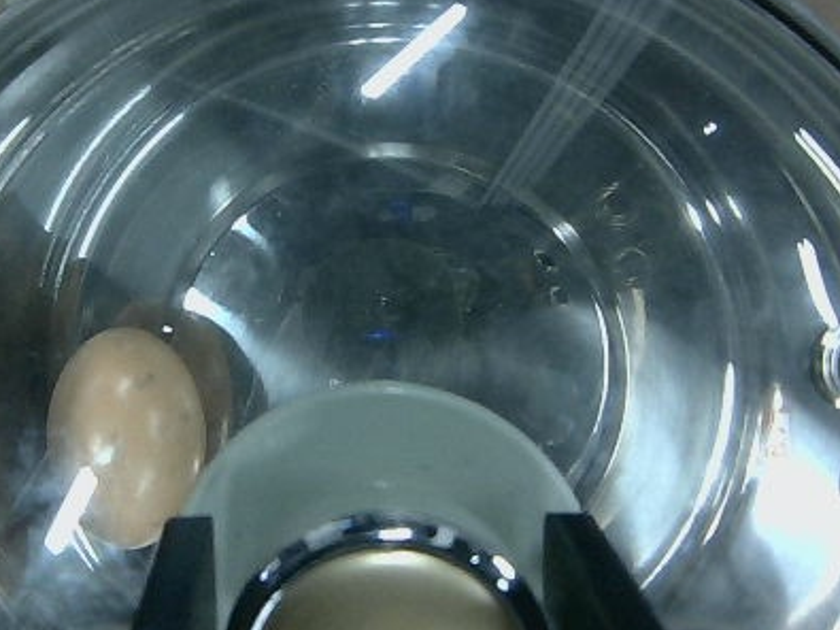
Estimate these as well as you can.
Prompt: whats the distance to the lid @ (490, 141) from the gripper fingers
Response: My estimate: 137 mm.

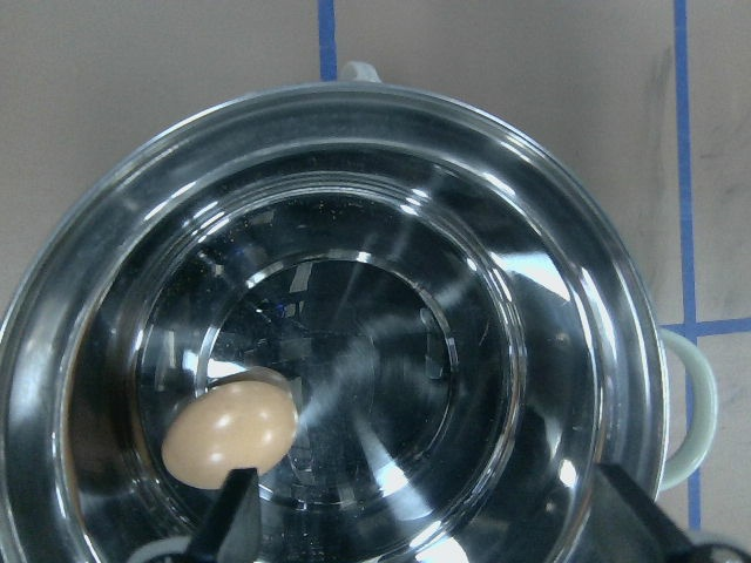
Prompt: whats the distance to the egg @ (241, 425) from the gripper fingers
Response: My estimate: 124 mm.

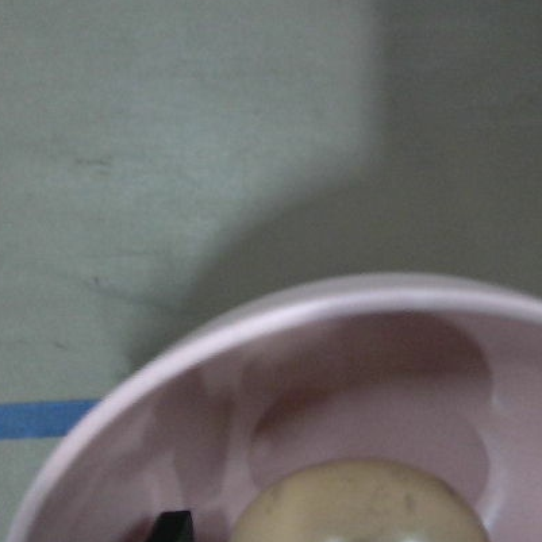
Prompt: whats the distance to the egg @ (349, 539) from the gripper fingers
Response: My estimate: 40 mm.

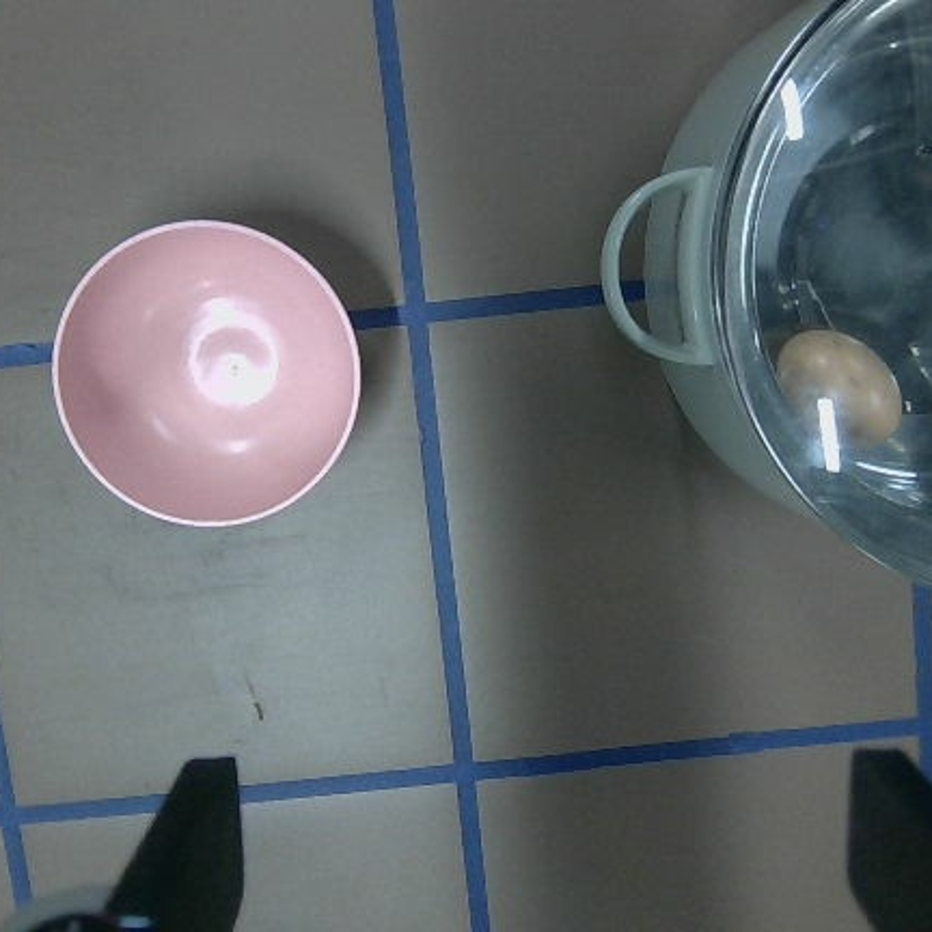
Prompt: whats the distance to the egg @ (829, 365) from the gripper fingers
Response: My estimate: 302 mm.

